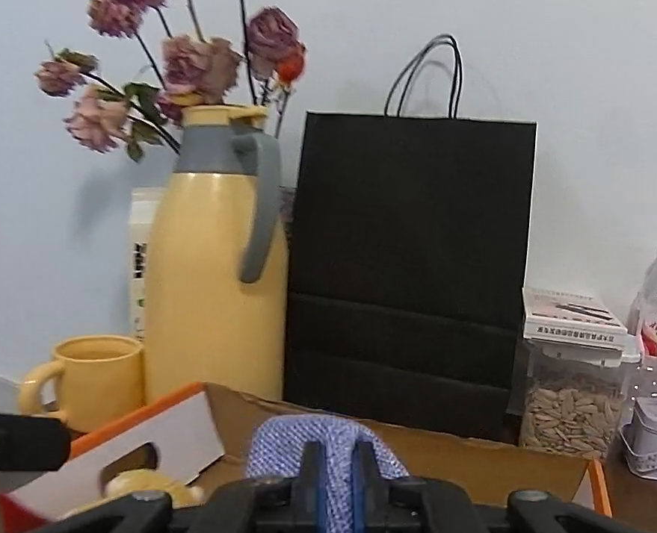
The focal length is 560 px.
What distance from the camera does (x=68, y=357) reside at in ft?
1.728

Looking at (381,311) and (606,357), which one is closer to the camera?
(606,357)

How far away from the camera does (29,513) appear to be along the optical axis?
240mm

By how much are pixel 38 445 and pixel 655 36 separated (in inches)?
27.30

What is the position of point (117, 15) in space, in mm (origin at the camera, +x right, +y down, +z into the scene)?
(-244, -299, 571)

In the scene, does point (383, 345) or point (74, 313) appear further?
point (74, 313)

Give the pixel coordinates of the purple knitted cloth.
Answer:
(335, 502)

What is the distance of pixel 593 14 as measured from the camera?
559mm

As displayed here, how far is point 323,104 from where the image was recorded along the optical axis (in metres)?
0.693

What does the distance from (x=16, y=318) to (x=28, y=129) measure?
14.20 inches

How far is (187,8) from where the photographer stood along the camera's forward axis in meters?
0.751

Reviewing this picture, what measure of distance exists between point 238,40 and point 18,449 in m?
0.709

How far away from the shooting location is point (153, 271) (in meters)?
0.497

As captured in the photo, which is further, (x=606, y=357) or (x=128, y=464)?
(x=606, y=357)

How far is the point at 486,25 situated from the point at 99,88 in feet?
1.483

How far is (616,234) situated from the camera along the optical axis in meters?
0.578

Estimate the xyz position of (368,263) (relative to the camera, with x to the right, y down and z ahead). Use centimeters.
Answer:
(4.1, -0.4, 57.8)

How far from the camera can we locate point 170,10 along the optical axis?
763 millimetres
